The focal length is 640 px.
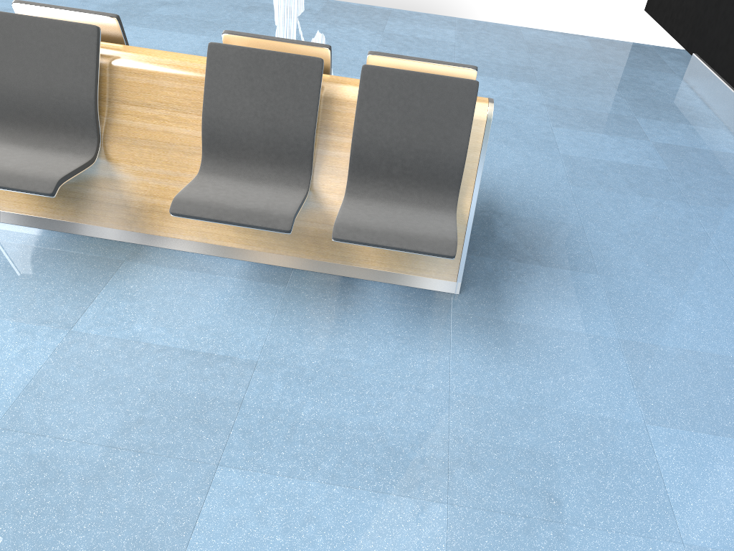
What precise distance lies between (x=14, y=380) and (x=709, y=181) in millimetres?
4194

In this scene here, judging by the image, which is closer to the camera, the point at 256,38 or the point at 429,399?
the point at 429,399

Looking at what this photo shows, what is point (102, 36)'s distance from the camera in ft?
9.59

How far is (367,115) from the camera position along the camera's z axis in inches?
105

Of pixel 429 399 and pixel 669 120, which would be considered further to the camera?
pixel 669 120

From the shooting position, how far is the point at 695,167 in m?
4.43

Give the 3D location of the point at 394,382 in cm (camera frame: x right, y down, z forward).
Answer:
(10, 40, 241)

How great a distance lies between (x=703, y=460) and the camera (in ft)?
7.40

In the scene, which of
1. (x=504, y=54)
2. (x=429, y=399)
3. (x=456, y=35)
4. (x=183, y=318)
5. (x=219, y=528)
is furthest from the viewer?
(x=456, y=35)

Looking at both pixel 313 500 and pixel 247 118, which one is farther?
pixel 247 118

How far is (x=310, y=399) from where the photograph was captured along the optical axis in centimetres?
229

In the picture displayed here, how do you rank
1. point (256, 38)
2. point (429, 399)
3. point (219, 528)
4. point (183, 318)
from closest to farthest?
point (219, 528) → point (429, 399) → point (183, 318) → point (256, 38)

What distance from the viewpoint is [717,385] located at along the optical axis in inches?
102

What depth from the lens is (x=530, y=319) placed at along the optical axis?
9.25 ft

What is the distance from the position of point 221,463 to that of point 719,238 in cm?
305

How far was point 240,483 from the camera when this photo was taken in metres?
1.98

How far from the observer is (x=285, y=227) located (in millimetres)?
2495

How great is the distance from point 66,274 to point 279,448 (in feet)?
4.31

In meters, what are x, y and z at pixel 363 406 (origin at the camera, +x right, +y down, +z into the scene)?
(-0.01, 0.47, 2.30)

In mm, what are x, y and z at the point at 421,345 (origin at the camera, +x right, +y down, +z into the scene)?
(224, 286, 2600)

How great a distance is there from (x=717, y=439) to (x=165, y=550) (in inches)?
76.9

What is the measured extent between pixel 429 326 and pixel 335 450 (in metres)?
0.78

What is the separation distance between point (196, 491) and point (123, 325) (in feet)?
2.80
